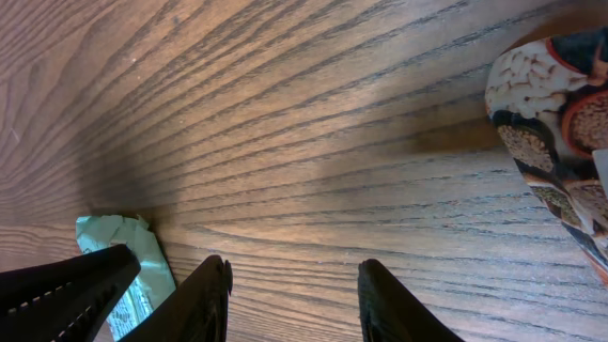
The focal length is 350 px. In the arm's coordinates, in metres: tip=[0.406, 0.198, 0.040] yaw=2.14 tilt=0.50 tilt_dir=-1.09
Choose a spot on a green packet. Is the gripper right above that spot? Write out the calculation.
Green packet: at (103, 231)
Spot straight below the gripper: (362, 197)
Gap right in the picture ~ -0.166 m
Gap up in the picture ~ -0.067 m
Picture right, in the arm's axes = (cos(yaw), sin(yaw)) = (cos(2.14), sin(2.14)) = (-0.539, 0.842)
Picture up, in the arm's axes = (-sin(yaw), cos(yaw)) = (-0.842, -0.539)
Move = gap right * picture right + gap up * picture up = -0.166 * (-0.539, 0.842) + (-0.067) * (-0.842, -0.539) = (0.146, -0.104) m
New position = tip + move = (0.406, 0.198) + (0.146, -0.104) = (0.552, 0.094) m
Distance to move = sqrt(0.146**2 + (-0.104)**2) = 0.179 m
Lined up (within 0.02 m)? 0.179 >= 0.02, so no
